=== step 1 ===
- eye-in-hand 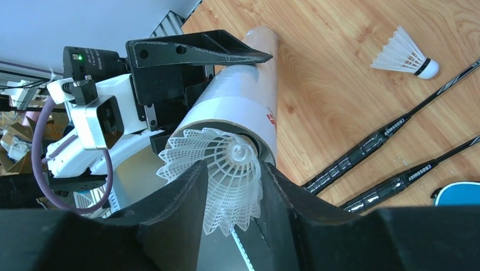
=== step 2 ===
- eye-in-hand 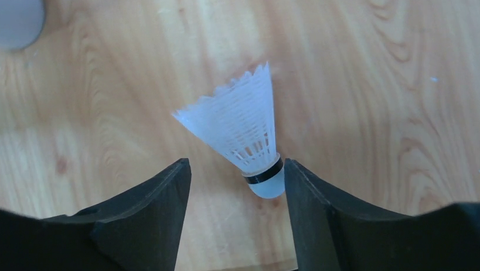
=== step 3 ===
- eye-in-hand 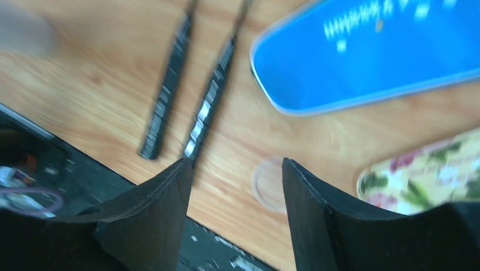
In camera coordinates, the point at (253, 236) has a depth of 12.8 inches.
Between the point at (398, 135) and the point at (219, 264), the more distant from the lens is the point at (219, 264).
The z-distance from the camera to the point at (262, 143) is 12.5 inches.
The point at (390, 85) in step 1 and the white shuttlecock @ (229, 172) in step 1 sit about 13.5 inches from each other.
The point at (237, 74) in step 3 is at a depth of 12.7 inches.
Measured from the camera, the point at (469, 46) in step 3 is 9.4 inches away.
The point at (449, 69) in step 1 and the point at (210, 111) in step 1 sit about 14.7 inches from each other.
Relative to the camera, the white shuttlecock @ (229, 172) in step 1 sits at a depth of 6.1 inches.
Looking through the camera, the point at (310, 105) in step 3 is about 11.1 inches away.
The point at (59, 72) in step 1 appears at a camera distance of 25.0 inches.
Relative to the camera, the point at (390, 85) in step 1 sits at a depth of 15.0 inches.
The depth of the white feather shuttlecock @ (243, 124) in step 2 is 6.8 inches.
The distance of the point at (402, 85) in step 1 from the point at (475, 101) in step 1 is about 3.4 inches.
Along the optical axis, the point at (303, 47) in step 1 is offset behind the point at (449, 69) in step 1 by 4.4 inches.
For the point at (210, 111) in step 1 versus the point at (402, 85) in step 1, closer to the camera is the point at (210, 111) in step 1.
